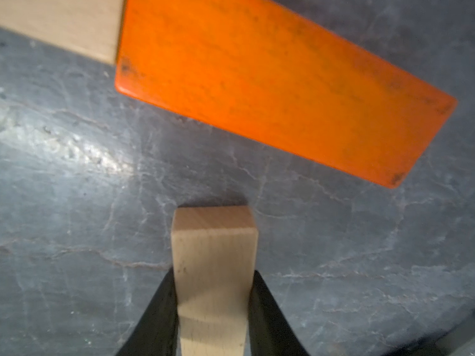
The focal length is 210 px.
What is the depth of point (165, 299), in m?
0.075
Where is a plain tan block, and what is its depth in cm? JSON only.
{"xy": [214, 240], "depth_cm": 7.4}
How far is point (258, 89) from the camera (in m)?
0.055
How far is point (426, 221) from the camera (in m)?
0.097
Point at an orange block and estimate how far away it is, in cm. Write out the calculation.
Location: (276, 82)
Edges: (122, 18), (438, 130)
Size in the image = sqrt((438 - 122)^2 + (130 - 18)^2) = 335 px
Actual size ≈ 9.1 cm
Depth = focal length * actual size / size in the image = 210 * 9.1 / 335 = 5.7 cm
